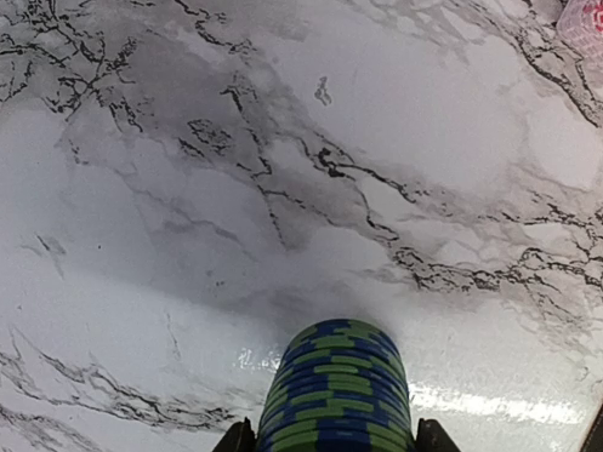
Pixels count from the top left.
What depth does the camera see the surface at (x=136, y=402) at?
Options: 10 inches | 19 inches | 6 inches
6 inches

Along the camera's depth axis, how much farther is the surface at (x=15, y=378) than the surface at (x=592, y=101)?
Options: 1 inch | 2 inches
2 inches

Is the surface at (x=348, y=53) in excess of 5.8 inches from the lens?
Options: Yes | No
No

Tell which is farther away: the surface at (x=215, y=327) or the surface at (x=27, y=406).
Options: the surface at (x=27, y=406) | the surface at (x=215, y=327)
the surface at (x=27, y=406)

How far back from the lens is the surface at (x=562, y=34)? Roughly is fine.
4 inches

